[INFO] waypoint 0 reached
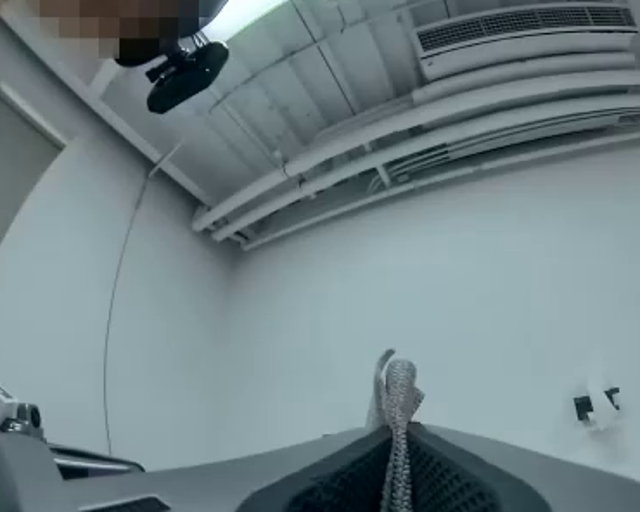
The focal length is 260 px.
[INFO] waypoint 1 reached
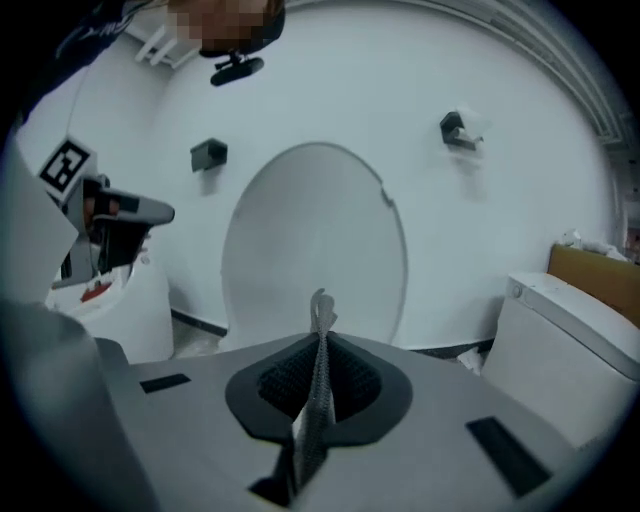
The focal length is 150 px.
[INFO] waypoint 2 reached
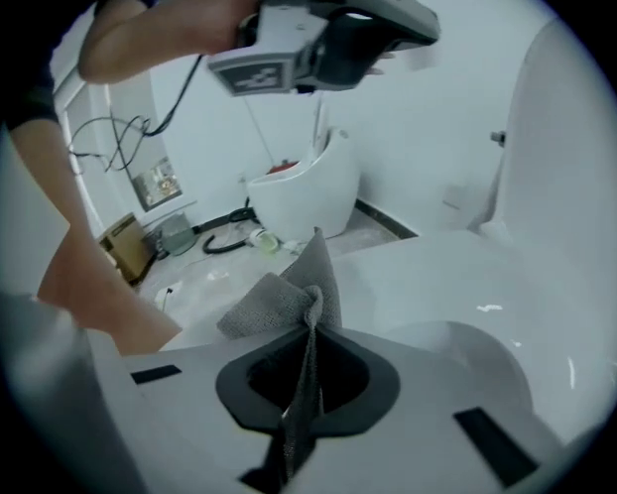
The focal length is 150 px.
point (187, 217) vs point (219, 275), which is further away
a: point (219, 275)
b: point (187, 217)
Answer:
b
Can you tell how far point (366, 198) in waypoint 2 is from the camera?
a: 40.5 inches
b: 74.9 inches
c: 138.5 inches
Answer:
a
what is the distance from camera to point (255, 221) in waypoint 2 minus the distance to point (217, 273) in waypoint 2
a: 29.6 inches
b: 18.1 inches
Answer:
b
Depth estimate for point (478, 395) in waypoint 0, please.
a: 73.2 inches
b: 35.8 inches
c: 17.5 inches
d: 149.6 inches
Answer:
b
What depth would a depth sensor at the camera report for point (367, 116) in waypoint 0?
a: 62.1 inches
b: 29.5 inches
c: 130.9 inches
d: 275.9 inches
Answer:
a
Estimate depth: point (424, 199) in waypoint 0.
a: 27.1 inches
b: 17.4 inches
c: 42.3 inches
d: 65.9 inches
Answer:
d
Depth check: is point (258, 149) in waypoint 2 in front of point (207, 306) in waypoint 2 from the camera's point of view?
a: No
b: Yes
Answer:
a
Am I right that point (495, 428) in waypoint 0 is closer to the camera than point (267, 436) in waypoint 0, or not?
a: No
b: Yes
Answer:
b
